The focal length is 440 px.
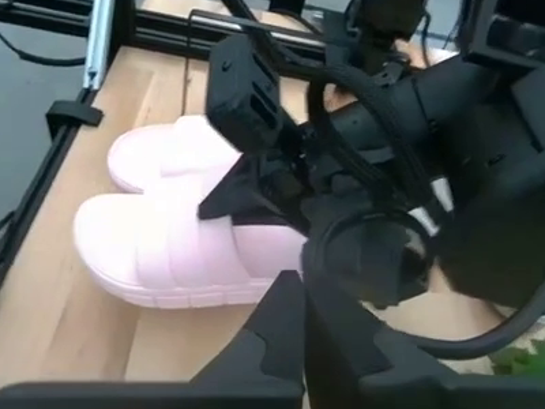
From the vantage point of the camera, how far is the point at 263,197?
0.822 ft

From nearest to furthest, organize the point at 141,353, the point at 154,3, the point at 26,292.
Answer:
the point at 141,353 → the point at 26,292 → the point at 154,3

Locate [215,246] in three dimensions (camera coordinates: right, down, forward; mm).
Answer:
(-38, 28, 297)

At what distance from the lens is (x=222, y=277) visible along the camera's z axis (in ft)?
1.01

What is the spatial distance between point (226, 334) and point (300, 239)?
0.11m

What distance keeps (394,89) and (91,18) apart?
0.48 m

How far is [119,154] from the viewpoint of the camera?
40.1 cm

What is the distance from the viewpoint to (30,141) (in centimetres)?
155.2

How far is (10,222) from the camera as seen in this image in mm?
413

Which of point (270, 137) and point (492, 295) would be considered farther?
point (270, 137)

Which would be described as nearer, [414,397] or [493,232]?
[414,397]

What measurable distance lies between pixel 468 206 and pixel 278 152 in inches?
4.11

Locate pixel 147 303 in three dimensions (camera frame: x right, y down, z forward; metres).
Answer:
(-0.091, 0.072, 0.317)

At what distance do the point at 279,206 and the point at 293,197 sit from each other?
0.037ft

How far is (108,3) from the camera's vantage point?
0.56m

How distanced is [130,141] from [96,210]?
0.325ft

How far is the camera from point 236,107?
7.51 inches

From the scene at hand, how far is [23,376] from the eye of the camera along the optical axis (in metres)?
0.34

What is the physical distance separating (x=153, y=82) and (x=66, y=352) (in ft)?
1.24

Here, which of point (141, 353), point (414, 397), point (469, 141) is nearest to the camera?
point (414, 397)

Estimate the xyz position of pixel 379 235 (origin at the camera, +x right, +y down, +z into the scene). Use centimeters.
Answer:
(5.2, 1.5, 21.6)

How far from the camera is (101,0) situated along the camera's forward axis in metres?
0.56

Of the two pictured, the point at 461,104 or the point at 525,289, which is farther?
the point at 461,104
